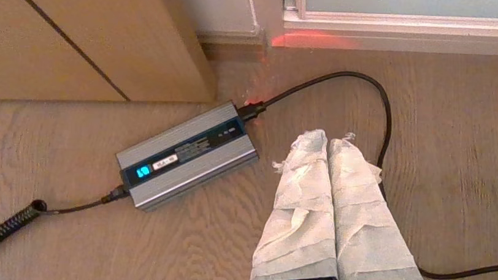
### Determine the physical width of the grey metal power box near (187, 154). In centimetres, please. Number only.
11.0

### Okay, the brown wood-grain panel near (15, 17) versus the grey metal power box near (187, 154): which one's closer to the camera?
brown wood-grain panel

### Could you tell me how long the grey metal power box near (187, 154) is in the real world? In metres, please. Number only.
0.228

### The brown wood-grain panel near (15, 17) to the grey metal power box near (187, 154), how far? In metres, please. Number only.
0.306

